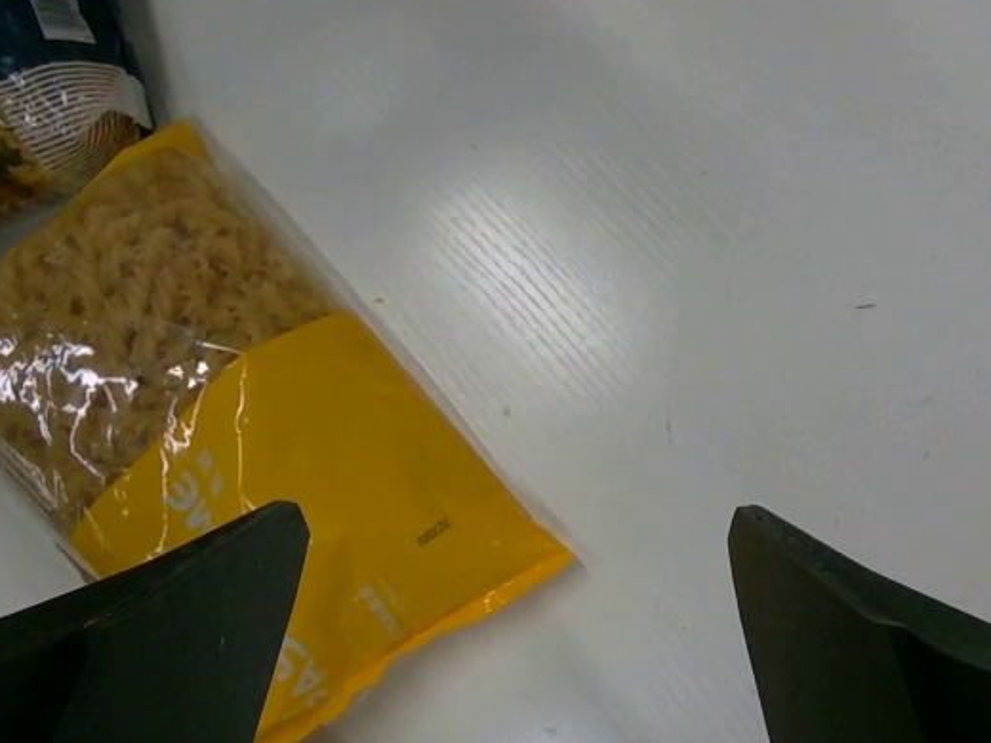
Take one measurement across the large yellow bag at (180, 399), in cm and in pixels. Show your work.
Physical size ≈ 23.7 cm
Edge pixels: (35, 236), (405, 651)
Size in the image = √((405 - 35)² + (651 - 236)²) = 556 px
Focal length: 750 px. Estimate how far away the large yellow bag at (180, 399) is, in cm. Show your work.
Distance from the camera = focal length · physical size / size in the image = 750 · 23.7 / 556 = 32.0 cm
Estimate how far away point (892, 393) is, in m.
0.312
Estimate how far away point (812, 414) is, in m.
0.316
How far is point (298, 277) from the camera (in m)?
0.333
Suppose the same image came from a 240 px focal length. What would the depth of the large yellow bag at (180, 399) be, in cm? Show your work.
Distance from the camera = focal length · physical size / size in the image = 240 · 23.7 / 556 = 10.2 cm
